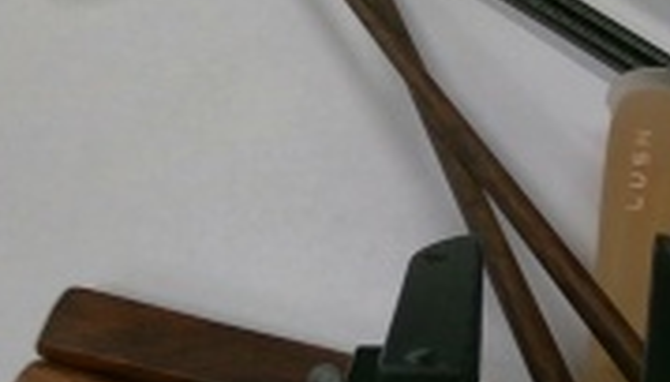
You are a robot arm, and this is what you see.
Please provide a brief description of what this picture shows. Two crossed, thin brown sticks lie on a pale surface near a brown wooden piece, a tan container with white lettering and dark gripper fingers.
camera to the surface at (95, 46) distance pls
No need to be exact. approximately 23 centimetres
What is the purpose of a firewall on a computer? It monitors network traffic and blocks unauthorized connections.
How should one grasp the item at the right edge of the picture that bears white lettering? Gently, around its sides
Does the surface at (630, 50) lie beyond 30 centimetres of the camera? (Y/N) N
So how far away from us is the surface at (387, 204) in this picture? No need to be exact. approximately 18 centimetres
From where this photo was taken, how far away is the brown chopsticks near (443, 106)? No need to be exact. approximately 19 centimetres
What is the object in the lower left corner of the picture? A brown wooden piece with rounded corners
